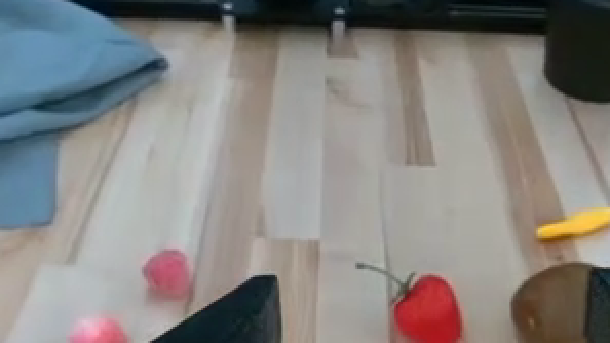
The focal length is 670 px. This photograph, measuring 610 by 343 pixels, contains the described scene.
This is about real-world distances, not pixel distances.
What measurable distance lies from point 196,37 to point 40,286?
1.024 ft

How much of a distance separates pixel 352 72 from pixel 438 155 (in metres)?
0.136

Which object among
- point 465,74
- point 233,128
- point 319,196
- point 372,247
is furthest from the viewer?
point 465,74

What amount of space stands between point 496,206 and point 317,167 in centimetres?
13.9

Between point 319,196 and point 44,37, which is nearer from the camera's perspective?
point 319,196

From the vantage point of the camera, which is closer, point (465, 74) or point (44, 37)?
point (44, 37)

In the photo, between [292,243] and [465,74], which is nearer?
[292,243]

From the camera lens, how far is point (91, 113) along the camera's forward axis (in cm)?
54.9

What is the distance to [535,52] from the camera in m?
0.655

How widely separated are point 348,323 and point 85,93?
0.298 m

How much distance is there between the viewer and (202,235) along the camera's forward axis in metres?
0.460

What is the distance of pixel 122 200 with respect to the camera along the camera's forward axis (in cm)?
48.5

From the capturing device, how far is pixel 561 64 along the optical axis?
0.583 metres

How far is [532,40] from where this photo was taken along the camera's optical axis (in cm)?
67.3

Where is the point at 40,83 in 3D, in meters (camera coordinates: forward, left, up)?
(0.532, 0.201, 0.067)

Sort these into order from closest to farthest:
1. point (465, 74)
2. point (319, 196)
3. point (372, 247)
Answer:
point (372, 247) → point (319, 196) → point (465, 74)

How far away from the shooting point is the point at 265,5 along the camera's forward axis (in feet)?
2.186

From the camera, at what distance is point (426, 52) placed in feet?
2.132

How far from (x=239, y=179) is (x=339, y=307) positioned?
13.8 cm

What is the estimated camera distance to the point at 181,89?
593mm

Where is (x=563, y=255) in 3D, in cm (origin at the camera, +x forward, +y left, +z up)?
(44.6, -18.0, -5.8)

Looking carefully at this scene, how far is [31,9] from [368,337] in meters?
0.438

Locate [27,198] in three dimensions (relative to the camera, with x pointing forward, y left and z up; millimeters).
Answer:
(478, 190, -19)
